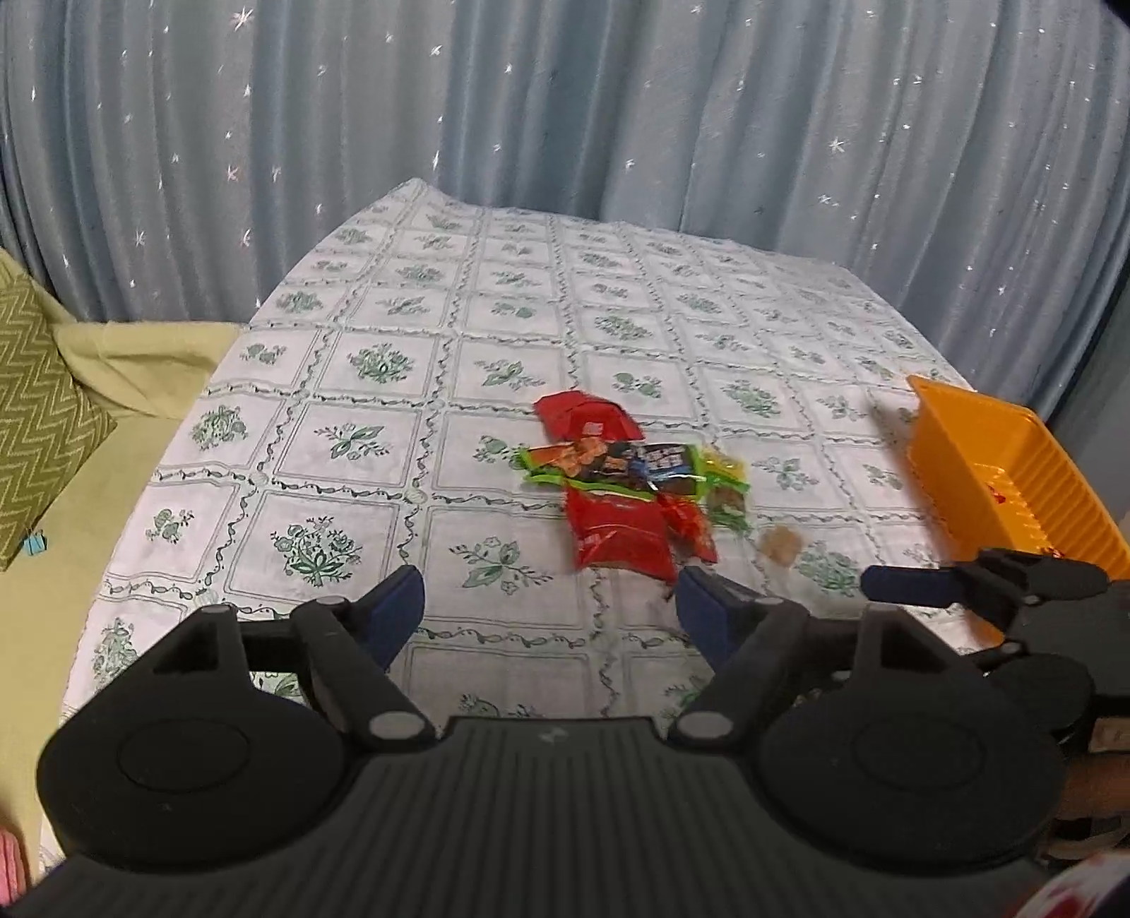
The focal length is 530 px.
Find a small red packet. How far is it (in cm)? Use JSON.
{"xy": [618, 530], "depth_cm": 26.0}
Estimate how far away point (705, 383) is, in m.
0.42
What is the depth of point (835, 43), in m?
0.57
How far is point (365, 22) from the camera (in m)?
0.54
